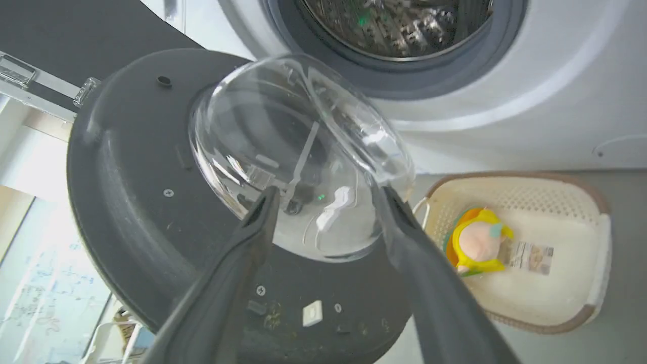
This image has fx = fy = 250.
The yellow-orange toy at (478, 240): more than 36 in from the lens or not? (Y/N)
N
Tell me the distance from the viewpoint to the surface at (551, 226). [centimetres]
44.7 cm from the camera.
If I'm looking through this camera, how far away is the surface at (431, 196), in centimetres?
That's 54.6 cm.
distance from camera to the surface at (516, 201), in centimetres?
It's 44.8 cm away.
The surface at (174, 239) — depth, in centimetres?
Roughly 18.5 cm from the viewpoint.
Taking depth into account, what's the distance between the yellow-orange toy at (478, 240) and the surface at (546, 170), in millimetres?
Close to 174 mm.
